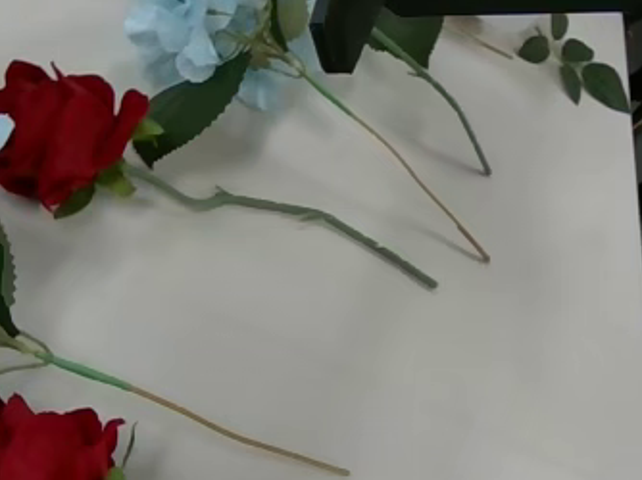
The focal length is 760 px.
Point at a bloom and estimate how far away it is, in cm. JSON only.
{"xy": [62, 135], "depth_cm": 38.5}
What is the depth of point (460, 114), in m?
0.65
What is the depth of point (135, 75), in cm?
51.1
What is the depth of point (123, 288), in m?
0.42
